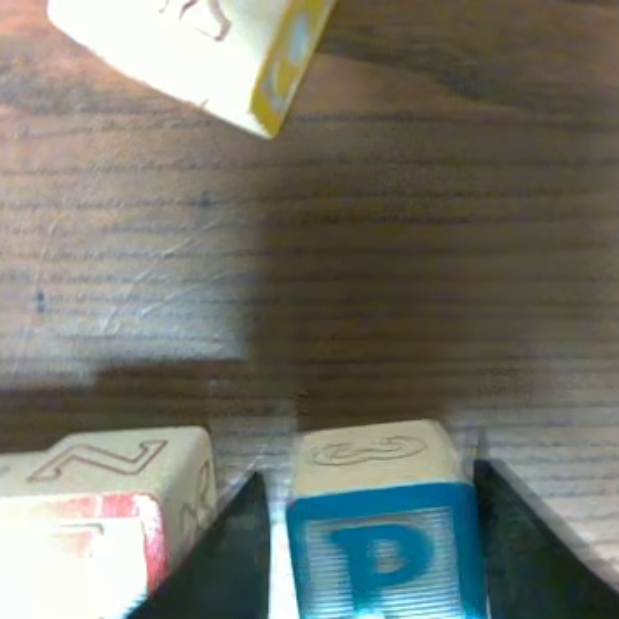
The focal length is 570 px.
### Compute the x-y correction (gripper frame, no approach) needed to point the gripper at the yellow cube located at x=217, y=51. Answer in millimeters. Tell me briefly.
Go 20 mm left and 71 mm up.

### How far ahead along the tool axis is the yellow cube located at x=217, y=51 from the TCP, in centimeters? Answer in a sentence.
Moving straight along its axis, the tool tip reaches the level of the yellow cube located at x=217, y=51 after 1.3 cm.

